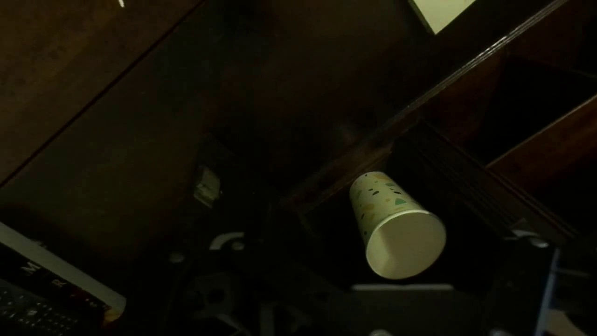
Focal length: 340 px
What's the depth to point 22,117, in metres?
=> 0.348 m
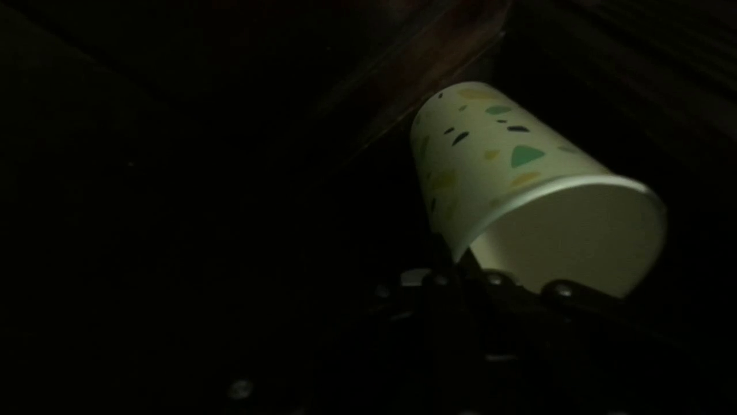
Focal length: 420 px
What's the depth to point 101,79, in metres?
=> 0.185 m
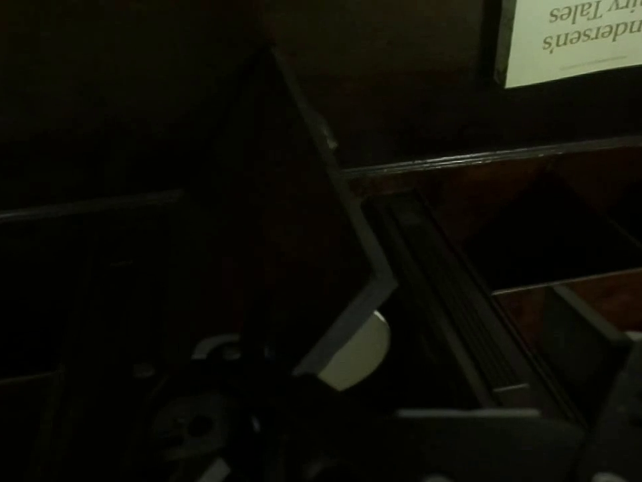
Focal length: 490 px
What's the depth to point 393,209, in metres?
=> 0.374 m
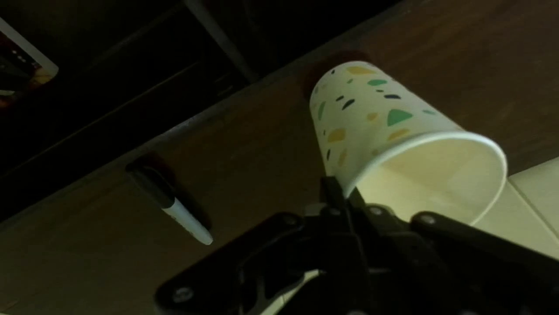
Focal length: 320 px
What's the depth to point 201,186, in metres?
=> 0.300 m
